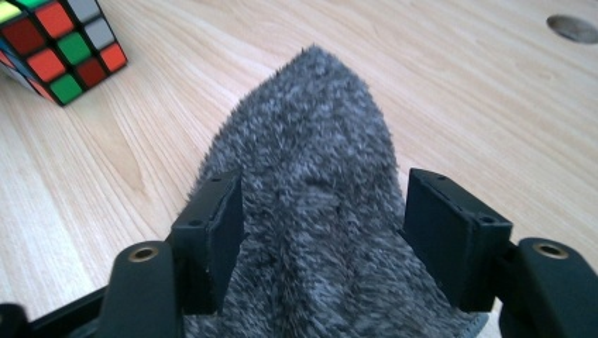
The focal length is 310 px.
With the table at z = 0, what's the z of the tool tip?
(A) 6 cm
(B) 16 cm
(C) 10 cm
A
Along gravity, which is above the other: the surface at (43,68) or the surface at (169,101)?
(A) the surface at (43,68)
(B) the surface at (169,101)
A
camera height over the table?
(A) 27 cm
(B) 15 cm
B
